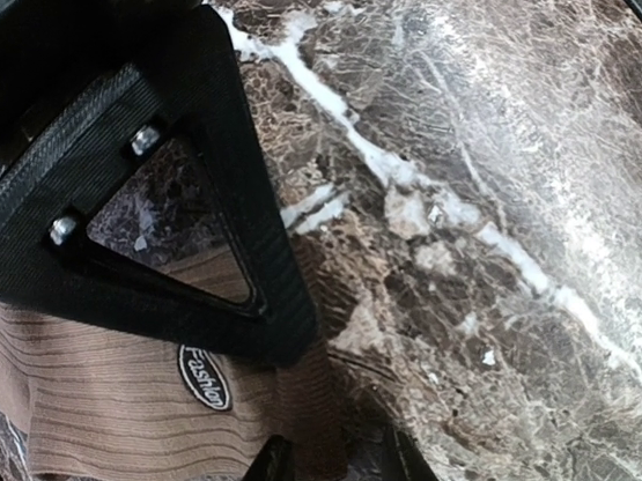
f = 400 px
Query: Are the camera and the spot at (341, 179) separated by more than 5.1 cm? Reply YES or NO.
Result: YES
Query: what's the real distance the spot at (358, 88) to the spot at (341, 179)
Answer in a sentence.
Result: A straight line from the spot at (358, 88) to the spot at (341, 179) would be 2.6 cm long.
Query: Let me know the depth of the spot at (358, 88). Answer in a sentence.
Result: From the look of it, the spot at (358, 88) is 10.5 cm from the camera.
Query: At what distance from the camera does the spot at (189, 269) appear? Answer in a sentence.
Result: From where the picture was taken, the spot at (189, 269) is about 12.0 cm away.
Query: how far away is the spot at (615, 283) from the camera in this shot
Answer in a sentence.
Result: The camera is separated from the spot at (615, 283) by 8.7 cm.
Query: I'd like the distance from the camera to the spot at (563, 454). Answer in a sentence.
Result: The range from the camera to the spot at (563, 454) is 9.1 cm.
